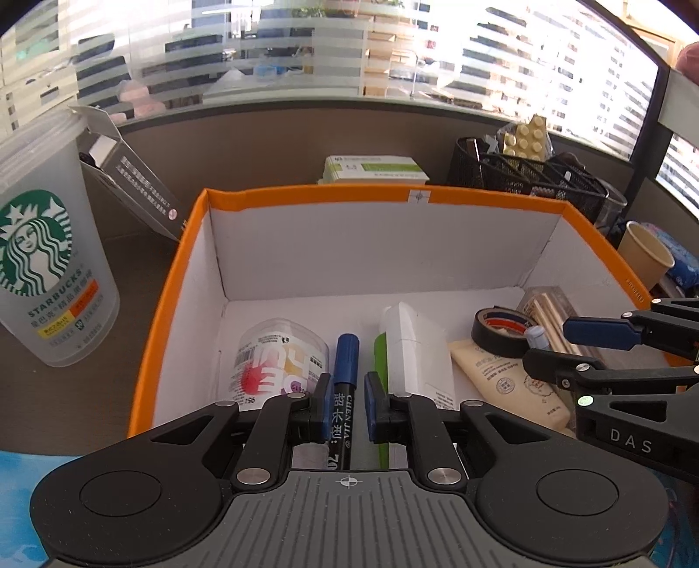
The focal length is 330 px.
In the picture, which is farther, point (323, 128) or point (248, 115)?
point (323, 128)

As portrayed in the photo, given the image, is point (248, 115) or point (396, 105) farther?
point (396, 105)

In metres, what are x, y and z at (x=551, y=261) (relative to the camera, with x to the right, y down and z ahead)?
(0.184, -0.037, 0.257)

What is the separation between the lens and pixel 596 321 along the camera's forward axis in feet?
0.51

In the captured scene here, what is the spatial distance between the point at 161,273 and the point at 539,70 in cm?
48.2

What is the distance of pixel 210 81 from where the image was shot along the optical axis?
0.23 metres

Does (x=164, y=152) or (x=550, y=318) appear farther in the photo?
(x=164, y=152)

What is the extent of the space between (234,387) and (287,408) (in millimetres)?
88

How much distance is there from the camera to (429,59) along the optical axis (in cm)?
25.8

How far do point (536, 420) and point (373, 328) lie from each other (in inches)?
5.50

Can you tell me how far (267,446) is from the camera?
6.9cm

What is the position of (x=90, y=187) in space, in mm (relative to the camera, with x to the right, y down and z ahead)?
(-286, -126, 257)

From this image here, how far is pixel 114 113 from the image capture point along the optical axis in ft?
0.73

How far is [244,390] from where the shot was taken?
0.16 meters

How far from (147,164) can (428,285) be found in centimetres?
30.4

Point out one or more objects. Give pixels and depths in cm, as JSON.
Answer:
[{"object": "orange-rimmed white box", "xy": [306, 192], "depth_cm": 19.5}, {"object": "green-white packet", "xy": [375, 168], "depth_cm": 30.3}, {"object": "cream tube", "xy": [502, 380], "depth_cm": 19.9}, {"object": "black tape roll", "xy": [502, 332], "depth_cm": 21.6}, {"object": "white bottle", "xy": [415, 349], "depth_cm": 19.0}, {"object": "blue-capped black marker", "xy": [345, 380], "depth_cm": 20.2}]

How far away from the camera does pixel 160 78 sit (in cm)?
21.6

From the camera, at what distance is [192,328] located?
0.531 feet
